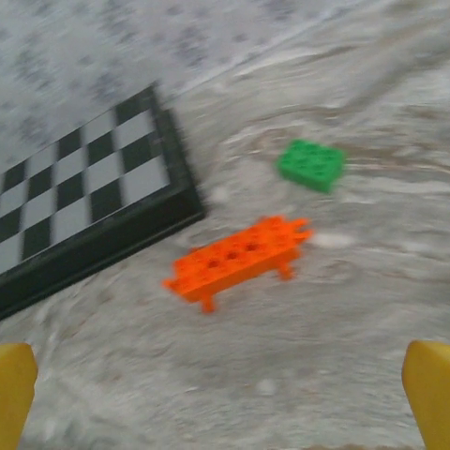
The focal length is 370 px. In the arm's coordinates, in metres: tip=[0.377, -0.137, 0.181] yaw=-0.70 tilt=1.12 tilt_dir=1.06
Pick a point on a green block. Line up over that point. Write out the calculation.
Green block: pixel (312, 164)
Going straight down, the gripper lands at: (319, 438)
Offset right in the picture ≈ 0.030 m
Offset up in the picture ≈ 0.188 m
Picture right, in the arm's axes = (cos(yaw), sin(yaw)) = (cos(-0.70), sin(-0.70)) = (0.765, -0.644)
Picture up, in the arm's axes = (-sin(yaw), cos(yaw)) = (0.644, 0.765)
Move = offset right × picture right + offset up × picture up = 0.030 × (0.765, -0.644) + 0.188 × (0.644, 0.765) = (0.144, 0.124) m
Goal = tip + move = (0.377, -0.137) + (0.144, 0.124) = (0.521, -0.013) m
Length of the move = √(0.144² + 0.124²) = 0.190 m
Lined up to begin with (within 0.02 m)? 0.190 ≥ 0.02, so no
